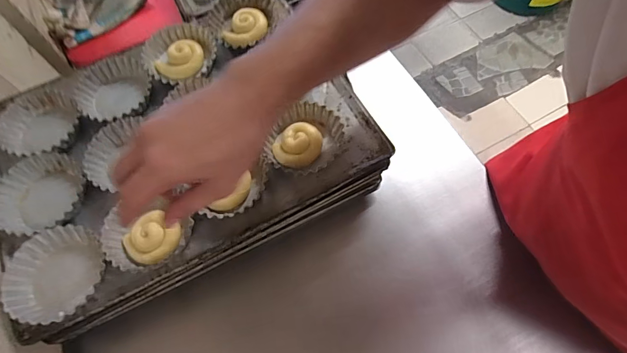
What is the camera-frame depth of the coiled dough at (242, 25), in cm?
51.9
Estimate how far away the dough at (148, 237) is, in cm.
39.8
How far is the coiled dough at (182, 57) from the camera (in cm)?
50.5
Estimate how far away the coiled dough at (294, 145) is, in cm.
43.9
